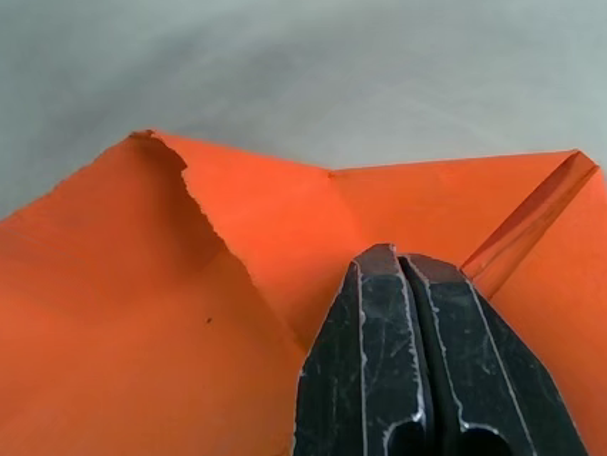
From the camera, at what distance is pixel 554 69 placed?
12.9cm

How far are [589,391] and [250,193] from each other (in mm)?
72

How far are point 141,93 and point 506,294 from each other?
112 mm

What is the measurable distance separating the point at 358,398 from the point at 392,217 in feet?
0.188

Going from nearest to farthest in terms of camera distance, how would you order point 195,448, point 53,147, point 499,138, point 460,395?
point 460,395 < point 195,448 < point 499,138 < point 53,147

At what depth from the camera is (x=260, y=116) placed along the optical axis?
14.3 centimetres

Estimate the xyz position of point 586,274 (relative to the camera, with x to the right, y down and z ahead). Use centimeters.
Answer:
(5.1, 0.8, 9.5)

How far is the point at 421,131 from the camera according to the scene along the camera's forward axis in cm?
12.8

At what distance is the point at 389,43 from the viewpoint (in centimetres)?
14.8

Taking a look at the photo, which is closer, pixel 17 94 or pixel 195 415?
pixel 195 415

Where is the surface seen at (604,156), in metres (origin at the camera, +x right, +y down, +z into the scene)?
(0.064, -0.015, 0.111)

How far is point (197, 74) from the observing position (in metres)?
0.155

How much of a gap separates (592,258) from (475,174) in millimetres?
30

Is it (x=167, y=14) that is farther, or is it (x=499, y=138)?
(x=167, y=14)

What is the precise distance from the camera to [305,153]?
0.435 feet

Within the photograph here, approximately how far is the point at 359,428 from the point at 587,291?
2.25 inches

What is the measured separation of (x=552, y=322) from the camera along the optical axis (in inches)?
3.58

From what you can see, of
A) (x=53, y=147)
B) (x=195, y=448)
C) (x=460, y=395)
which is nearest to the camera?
(x=460, y=395)

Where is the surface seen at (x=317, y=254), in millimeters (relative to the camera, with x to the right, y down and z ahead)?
(3, 5, 110)

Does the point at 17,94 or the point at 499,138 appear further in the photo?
the point at 17,94

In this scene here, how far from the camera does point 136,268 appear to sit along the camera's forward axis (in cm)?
11.7

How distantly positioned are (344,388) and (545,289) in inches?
1.99

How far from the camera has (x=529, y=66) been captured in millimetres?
132
